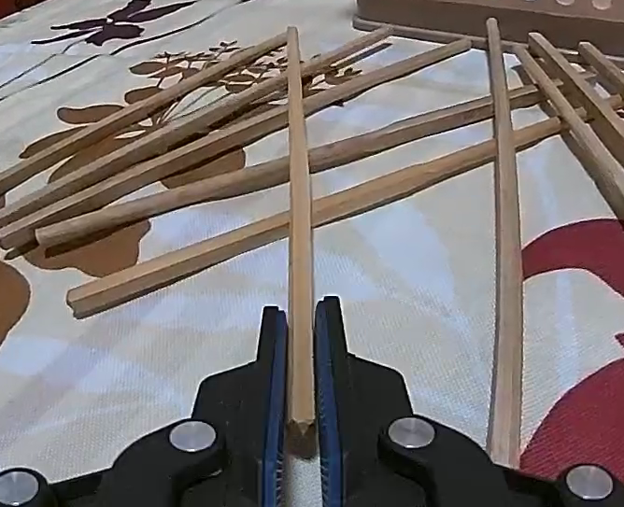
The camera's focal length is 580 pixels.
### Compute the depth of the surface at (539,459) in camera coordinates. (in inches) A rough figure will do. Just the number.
4

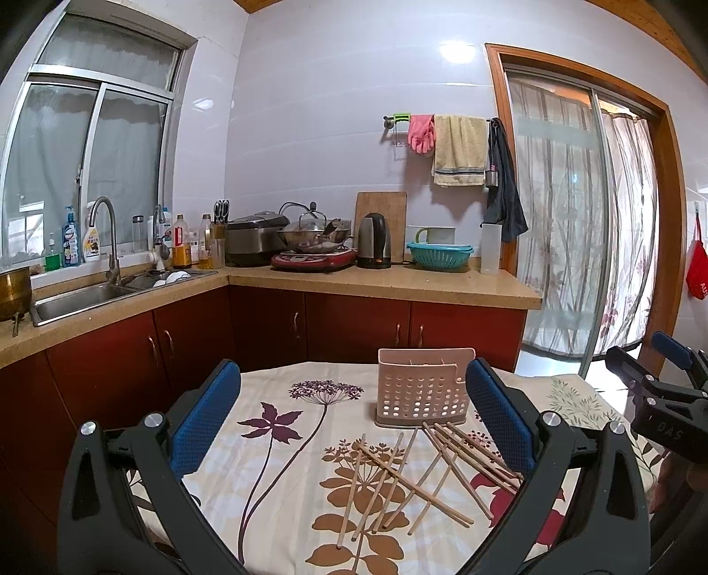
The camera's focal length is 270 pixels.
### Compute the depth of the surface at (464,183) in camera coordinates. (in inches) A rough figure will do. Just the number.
43

